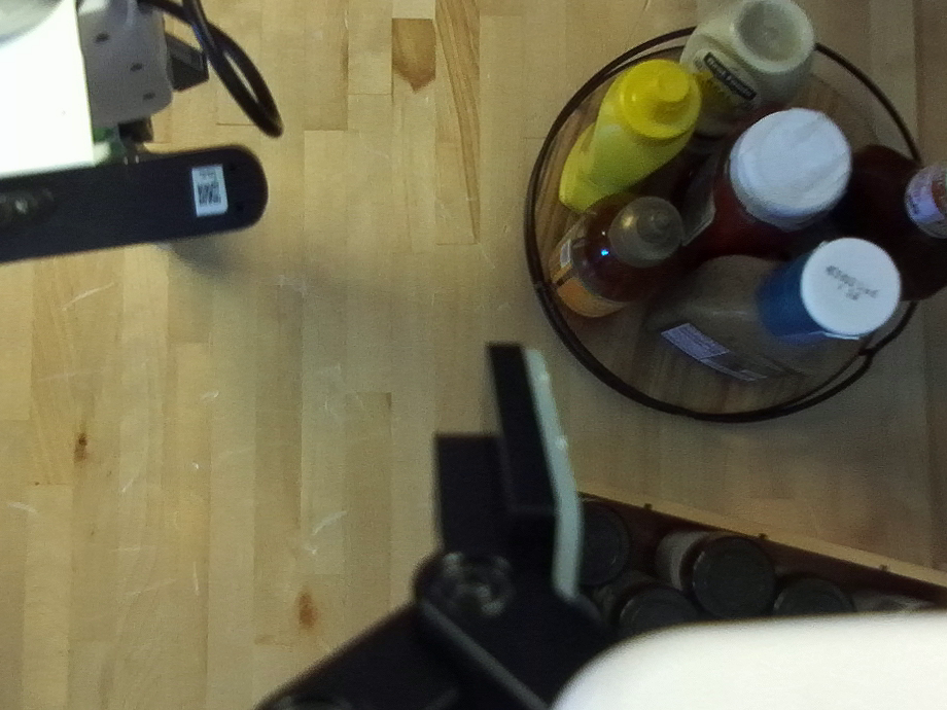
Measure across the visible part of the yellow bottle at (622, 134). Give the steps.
Physical size ≈ 4.2 cm
Opposite edges: (596, 118), (666, 161)
Apparent size = √((666 - 596)² + (161 - 118)²) = 82 px
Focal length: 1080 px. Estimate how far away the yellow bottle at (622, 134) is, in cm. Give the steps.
Distance = focal length × physical size / apparent size = 1080 × 4.2 / 82 = 55.3 cm
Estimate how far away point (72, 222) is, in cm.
38.5
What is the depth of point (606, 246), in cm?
53.3
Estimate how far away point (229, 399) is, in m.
0.68
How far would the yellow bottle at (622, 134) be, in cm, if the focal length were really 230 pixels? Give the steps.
Distance = focal length × physical size / apparent size = 230 × 4.2 / 82 = 11.8 cm
